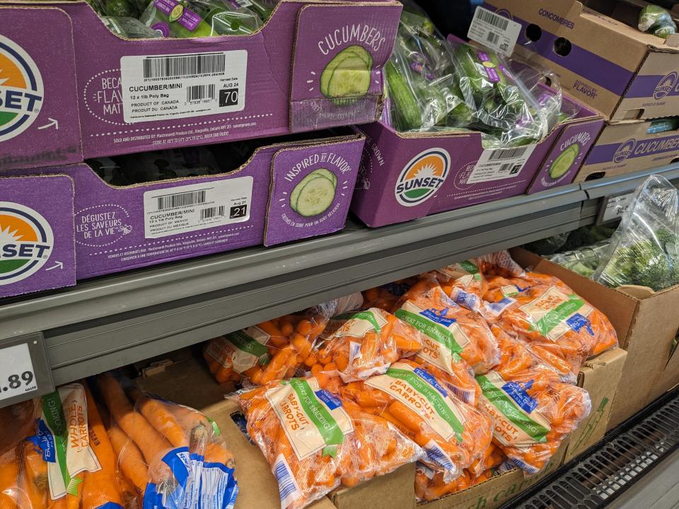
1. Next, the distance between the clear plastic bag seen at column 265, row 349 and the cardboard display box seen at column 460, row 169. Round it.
Best guess: 37 cm.
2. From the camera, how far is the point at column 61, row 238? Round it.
Looks like 82 cm.
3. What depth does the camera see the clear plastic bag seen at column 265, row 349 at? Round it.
Maybe 115 cm.
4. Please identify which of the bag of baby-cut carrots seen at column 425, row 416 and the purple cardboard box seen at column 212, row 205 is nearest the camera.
The purple cardboard box is closer to the camera.
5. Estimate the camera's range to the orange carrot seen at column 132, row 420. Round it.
Roughly 100 cm from the viewpoint.
